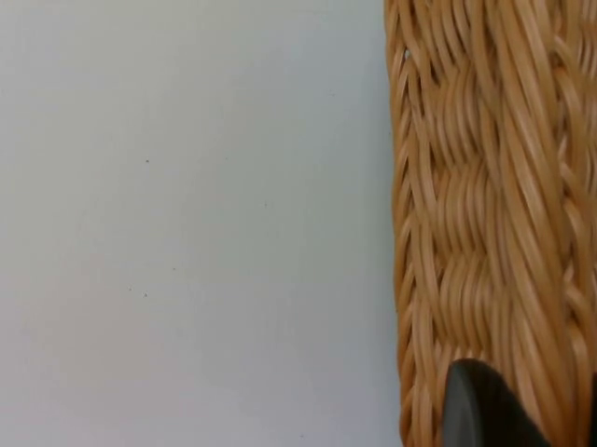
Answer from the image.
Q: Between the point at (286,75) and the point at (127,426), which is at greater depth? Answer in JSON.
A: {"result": "point at (286,75)"}
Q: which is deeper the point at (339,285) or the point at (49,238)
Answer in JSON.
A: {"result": "point at (339,285)"}
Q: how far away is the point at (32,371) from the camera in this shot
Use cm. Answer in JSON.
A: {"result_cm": 22.3}
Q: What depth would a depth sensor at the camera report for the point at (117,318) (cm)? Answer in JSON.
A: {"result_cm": 24.3}
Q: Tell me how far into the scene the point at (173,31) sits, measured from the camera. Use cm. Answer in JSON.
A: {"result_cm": 28.2}
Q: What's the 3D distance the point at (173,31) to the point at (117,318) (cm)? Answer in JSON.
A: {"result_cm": 14.2}
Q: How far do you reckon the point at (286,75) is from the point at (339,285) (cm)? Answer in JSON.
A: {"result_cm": 11.8}
